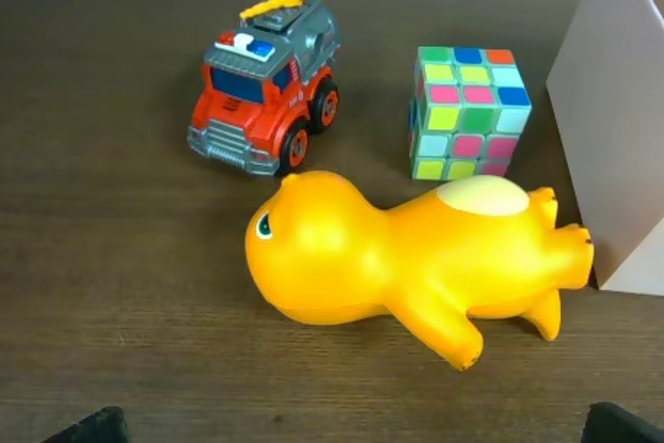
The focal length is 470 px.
Suppose a check flags an error unless the truck sits right of the gripper from the camera's view. Would the check pass? -> no
If the gripper needs to reach the truck, does it go left or right from the camera's viewpoint? -> left
